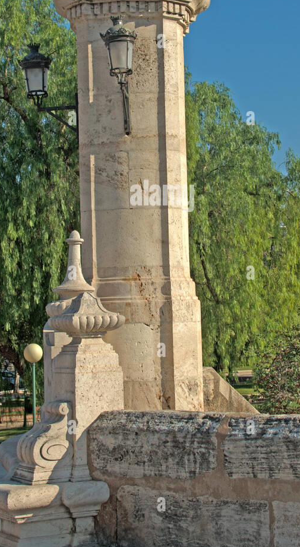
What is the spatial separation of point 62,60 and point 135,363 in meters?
11.0

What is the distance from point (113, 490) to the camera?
5.99m

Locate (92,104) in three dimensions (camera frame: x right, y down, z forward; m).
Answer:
(-0.50, -1.50, 7.15)

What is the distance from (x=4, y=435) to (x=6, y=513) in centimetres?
1761

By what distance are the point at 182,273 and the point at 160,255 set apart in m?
0.29

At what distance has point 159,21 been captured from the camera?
7138 millimetres

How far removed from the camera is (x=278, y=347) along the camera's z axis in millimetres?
15360

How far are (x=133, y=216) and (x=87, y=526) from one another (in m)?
2.56

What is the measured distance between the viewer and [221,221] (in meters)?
19.8

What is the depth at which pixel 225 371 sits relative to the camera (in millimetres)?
20000

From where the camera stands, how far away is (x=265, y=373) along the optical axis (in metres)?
14.8

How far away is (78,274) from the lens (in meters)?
6.72

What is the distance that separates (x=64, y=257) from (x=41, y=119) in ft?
9.50

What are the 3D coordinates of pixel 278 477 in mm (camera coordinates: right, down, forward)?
(790, 1251, 5094)

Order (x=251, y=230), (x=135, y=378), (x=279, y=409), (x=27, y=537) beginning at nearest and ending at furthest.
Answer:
(x=27, y=537)
(x=135, y=378)
(x=279, y=409)
(x=251, y=230)

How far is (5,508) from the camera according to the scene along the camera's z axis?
5717mm

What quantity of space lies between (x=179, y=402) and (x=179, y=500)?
1.44 m

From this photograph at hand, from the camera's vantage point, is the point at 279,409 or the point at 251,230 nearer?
the point at 279,409

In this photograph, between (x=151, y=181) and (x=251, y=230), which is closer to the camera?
(x=151, y=181)

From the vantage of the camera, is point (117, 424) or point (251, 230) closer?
point (117, 424)

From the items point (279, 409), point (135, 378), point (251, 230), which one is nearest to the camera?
point (135, 378)

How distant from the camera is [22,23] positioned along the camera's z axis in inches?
656

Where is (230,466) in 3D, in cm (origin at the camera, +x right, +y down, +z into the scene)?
(52, 124, 531)
